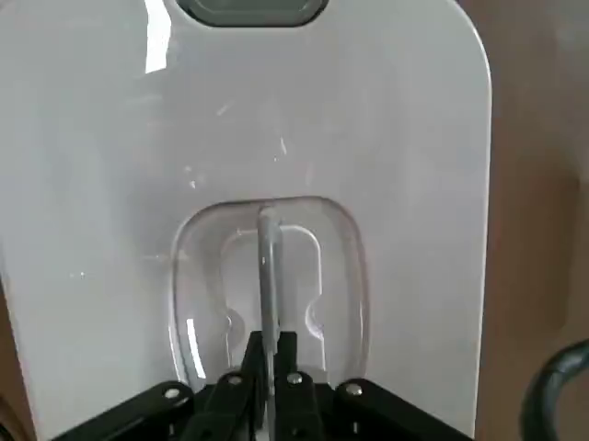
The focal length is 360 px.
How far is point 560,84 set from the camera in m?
0.35

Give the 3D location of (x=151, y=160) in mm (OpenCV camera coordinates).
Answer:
(-62, -26, 152)

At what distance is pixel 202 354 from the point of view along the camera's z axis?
6.82 inches

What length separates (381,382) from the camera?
0.20 meters

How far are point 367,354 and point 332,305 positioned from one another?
0.04 metres

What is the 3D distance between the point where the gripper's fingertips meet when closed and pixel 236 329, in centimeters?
2.7

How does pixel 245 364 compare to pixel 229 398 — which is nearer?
pixel 229 398

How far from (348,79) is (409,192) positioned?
0.200ft

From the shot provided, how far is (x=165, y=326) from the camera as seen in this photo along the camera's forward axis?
0.17 metres

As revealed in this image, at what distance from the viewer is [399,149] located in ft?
0.56

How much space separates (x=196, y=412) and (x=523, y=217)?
0.39 metres

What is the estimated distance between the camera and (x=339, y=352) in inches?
7.34

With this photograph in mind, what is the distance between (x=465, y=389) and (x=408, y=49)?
0.19 meters

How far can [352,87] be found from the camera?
161mm

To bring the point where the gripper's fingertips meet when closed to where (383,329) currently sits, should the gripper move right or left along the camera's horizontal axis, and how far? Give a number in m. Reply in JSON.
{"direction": "right", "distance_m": 0.055}

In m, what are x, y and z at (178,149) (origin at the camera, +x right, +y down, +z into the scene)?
(-0.050, -0.031, 0.152)

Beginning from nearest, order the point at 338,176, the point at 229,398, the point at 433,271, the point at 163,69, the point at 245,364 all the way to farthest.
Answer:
the point at 229,398 < the point at 245,364 < the point at 163,69 < the point at 338,176 < the point at 433,271

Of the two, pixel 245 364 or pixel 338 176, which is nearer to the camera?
pixel 245 364

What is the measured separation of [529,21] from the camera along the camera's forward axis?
0.33 meters

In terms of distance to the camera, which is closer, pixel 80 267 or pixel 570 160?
pixel 80 267

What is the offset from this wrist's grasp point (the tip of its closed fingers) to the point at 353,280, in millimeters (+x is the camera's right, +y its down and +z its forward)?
(38, -25, 24)

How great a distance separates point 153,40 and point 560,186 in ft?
1.34

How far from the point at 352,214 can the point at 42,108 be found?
13.8 centimetres

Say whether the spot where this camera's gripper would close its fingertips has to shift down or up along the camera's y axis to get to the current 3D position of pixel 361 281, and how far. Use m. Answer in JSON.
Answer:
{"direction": "up", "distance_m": 0.024}

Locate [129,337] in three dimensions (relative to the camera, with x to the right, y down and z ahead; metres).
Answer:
(-0.077, 0.054, 0.164)

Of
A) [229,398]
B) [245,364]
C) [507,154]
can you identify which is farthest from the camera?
[507,154]

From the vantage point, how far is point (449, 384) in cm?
20.5
